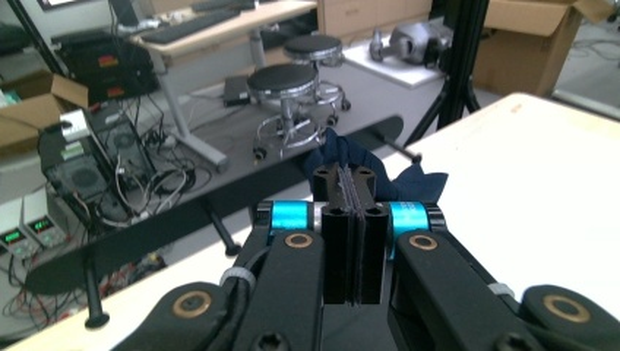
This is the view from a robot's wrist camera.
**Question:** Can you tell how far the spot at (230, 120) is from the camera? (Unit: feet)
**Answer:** Looks like 6.6 feet.

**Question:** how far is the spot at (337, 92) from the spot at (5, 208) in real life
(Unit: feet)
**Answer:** I get 5.5 feet.

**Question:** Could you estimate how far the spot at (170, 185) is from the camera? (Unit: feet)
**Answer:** Maybe 4.9 feet.

